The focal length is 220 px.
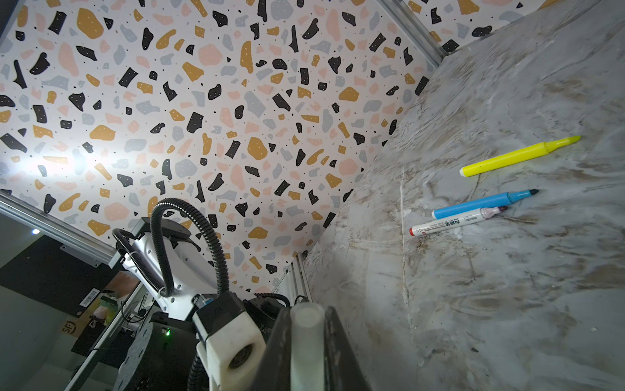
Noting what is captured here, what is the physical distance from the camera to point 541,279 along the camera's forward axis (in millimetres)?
209

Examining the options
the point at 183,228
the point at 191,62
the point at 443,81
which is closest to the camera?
the point at 183,228

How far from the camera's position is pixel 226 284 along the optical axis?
196mm

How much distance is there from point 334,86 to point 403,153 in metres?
0.293

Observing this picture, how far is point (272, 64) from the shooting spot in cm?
63.4

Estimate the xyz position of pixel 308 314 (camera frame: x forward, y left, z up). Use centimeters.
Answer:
(8.6, 0.0, -4.4)

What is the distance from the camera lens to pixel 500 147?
0.324 meters

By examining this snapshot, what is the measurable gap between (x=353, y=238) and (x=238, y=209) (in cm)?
37.6

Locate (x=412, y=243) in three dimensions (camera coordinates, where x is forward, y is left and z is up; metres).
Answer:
(0.365, -0.174, -0.078)

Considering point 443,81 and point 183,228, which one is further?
point 443,81

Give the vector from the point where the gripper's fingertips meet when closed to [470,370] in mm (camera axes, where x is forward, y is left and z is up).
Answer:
(122, -162, -113)

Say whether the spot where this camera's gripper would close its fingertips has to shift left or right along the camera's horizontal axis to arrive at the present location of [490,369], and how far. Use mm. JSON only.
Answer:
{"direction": "right", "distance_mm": 172}

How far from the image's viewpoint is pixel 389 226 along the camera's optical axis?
1.422ft

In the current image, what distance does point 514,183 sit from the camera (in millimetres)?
279

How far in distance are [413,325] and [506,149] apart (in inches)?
10.45

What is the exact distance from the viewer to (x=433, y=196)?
378 mm

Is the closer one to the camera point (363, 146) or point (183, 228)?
point (183, 228)

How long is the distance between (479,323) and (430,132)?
0.375 metres

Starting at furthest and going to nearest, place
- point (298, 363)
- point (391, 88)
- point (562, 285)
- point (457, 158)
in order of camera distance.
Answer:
point (391, 88)
point (457, 158)
point (562, 285)
point (298, 363)

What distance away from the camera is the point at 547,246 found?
0.716 ft

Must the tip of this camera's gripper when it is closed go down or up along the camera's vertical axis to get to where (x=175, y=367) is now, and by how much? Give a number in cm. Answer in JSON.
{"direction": "down", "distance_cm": 10.1}

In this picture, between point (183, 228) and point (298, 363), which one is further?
point (183, 228)

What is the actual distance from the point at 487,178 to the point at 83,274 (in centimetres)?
108.2

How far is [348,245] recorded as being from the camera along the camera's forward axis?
1.705 feet

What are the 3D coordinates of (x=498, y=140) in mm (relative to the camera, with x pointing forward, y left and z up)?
(331, -289, 75)

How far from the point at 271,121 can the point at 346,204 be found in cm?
32.4

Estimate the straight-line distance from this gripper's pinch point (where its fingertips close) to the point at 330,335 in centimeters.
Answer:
2.6
